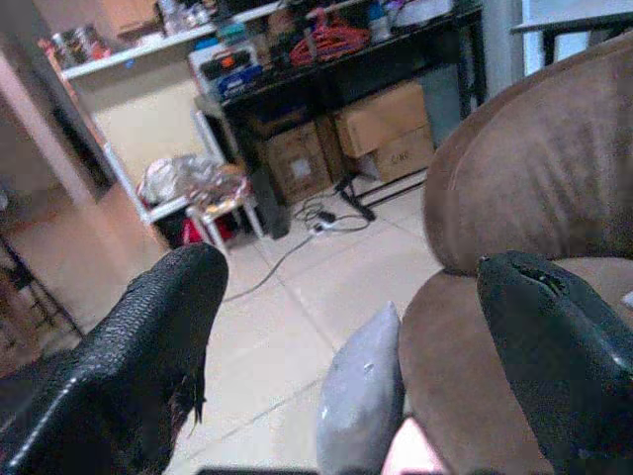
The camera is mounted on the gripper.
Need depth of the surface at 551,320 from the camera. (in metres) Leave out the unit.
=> 0.07
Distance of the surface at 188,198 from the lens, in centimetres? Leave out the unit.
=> 181
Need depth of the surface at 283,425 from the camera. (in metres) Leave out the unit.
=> 1.08
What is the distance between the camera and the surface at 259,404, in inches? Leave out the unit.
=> 46
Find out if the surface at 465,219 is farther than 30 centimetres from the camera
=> Yes.
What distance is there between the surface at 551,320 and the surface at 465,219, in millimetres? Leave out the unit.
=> 695
